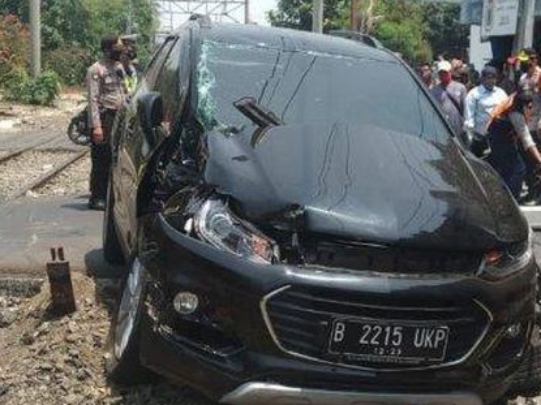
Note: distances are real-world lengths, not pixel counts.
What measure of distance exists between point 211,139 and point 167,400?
1.23 meters

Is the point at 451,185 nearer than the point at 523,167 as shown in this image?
Yes

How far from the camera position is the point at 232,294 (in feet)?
12.3

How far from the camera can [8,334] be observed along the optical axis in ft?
18.2

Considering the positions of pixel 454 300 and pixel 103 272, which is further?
pixel 103 272

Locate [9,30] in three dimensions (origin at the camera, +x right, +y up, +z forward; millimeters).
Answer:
(-11949, 7890, 43008)

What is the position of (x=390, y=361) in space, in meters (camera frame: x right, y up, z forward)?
(0.49, -0.65, 3.84)

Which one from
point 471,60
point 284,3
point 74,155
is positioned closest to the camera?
point 74,155

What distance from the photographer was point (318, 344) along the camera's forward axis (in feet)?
12.3

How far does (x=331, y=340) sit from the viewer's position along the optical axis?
3.76 meters

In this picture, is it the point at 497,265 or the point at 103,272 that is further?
the point at 103,272

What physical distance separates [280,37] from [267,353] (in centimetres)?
250

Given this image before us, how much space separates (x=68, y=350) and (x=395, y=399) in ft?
6.23

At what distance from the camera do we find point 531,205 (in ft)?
31.4

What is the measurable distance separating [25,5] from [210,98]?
5491cm

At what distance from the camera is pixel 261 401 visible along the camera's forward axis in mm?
3768

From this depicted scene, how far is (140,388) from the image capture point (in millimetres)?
4387

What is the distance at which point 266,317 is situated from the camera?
146 inches

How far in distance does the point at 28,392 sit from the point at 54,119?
24.5 metres

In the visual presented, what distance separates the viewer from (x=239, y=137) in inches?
179

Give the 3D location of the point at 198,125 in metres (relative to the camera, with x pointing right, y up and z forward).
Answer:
(-0.36, 0.38, 4.69)

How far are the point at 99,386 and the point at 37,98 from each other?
2901cm

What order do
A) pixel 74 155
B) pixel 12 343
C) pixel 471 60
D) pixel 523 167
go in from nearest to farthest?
pixel 12 343, pixel 523 167, pixel 74 155, pixel 471 60
